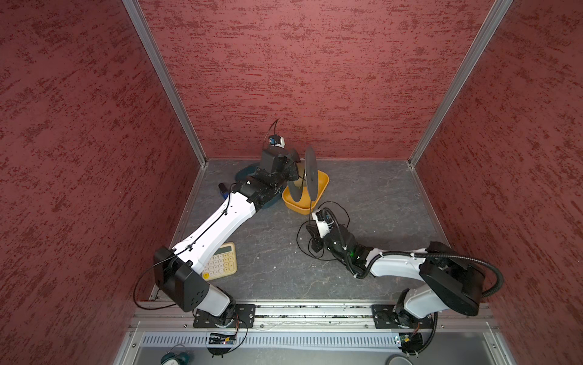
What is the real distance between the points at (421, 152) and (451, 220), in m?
0.400
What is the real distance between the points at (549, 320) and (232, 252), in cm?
99.2
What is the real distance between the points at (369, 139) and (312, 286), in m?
0.763
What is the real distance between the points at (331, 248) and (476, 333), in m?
0.597
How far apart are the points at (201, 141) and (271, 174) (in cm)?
80.3
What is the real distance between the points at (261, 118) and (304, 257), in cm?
66.4
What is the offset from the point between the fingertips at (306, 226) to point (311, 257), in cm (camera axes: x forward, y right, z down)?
2.4, 1.9, 12.8
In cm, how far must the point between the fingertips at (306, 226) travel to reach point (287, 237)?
14.6
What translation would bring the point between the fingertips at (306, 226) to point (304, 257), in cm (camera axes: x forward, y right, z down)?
5.2, -0.8, 13.8
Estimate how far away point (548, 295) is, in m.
0.591
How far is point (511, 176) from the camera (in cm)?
69.2
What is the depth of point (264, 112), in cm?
103.0
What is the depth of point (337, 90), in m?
0.940
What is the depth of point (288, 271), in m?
0.859
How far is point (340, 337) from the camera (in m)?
0.725
